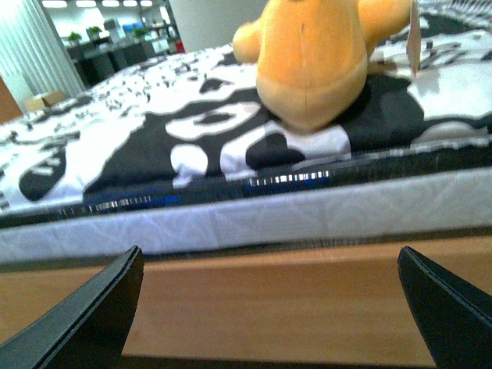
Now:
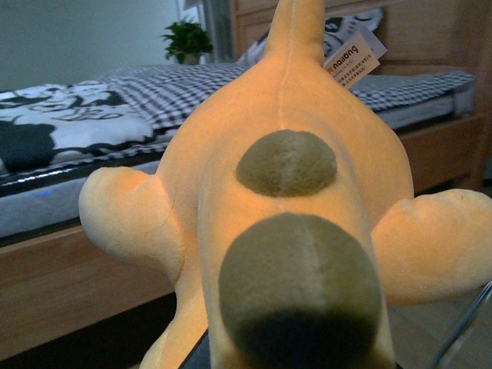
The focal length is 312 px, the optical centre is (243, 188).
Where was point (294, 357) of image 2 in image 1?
on the gripper
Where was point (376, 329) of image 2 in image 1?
on the gripper
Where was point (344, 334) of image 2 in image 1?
on the gripper
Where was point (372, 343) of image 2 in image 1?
on the gripper
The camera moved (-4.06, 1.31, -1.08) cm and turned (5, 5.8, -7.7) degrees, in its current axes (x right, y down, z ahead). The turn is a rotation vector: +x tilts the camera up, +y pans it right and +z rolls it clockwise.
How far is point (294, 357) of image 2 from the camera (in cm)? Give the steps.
Same point in image 1: it moves with the camera, so can't triangulate
Estimated depth ≈ 5.7 cm
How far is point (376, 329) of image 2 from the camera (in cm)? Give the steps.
Same point in image 1: it moves with the camera, so can't triangulate
Estimated depth ≈ 6.0 cm
